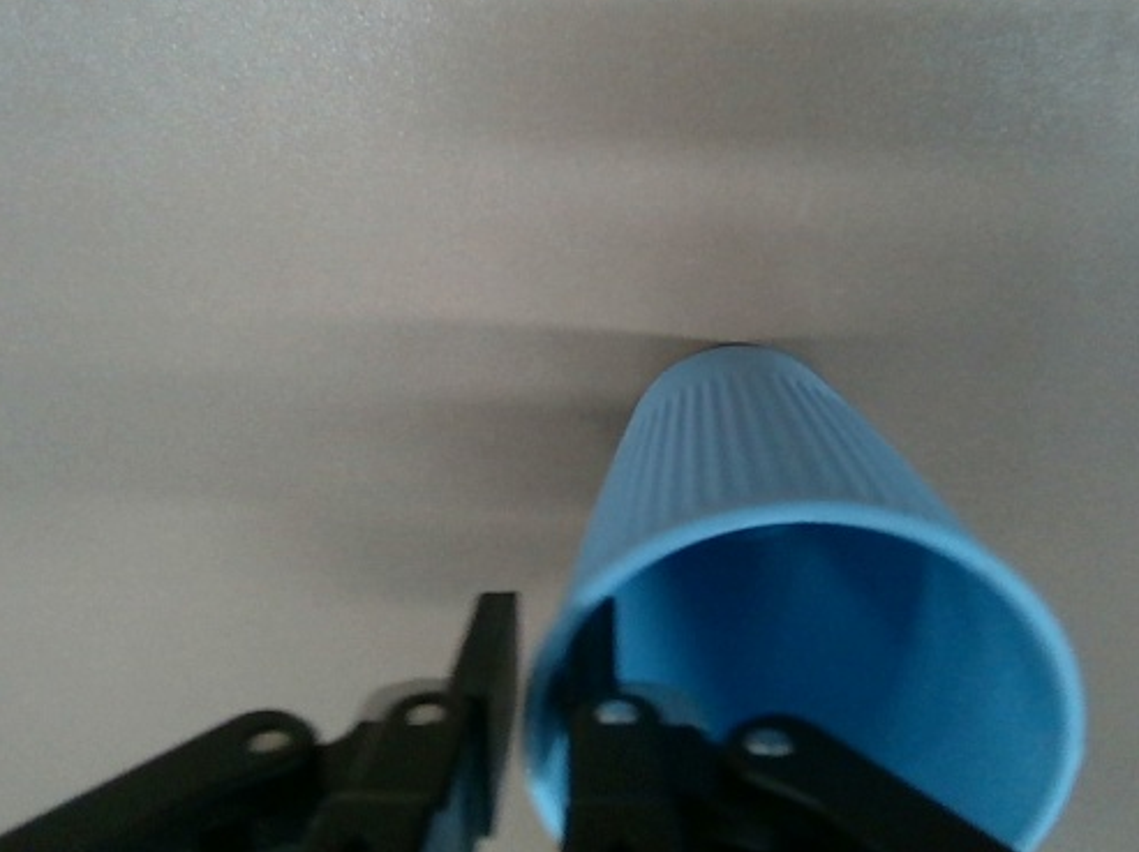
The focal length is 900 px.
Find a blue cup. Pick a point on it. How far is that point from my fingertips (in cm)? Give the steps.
Where the fingertips would meet: at (540, 683), depth ≈ 16.4 cm
Blue cup: at (782, 566), depth ≈ 22.3 cm
Ahead = object depth − fingertip depth = 22.3 − 16.4 = 5.9 cm
Right of the fingertips ≈ 5.7 cm
Down from the fingertips ≈ -0.7 cm
Distance = √(ahead² + right² + down²) = √(5.9² + 5.7² + (-0.7)²) = 8.2 cm
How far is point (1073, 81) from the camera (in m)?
0.197
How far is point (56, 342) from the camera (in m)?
0.212
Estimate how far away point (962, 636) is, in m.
0.165
